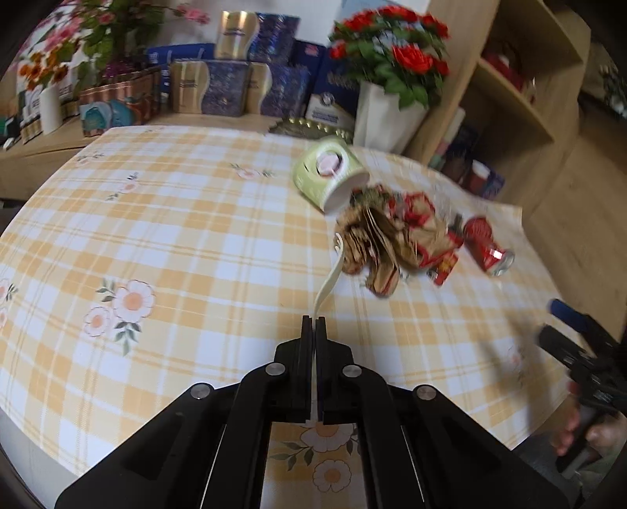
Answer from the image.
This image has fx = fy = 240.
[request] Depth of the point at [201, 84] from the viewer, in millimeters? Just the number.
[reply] 474
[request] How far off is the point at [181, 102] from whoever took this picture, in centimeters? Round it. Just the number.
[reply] 51
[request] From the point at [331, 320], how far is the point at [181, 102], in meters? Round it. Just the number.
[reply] 0.71
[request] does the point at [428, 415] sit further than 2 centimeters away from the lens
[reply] Yes.
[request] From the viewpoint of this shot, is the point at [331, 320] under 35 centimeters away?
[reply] Yes.
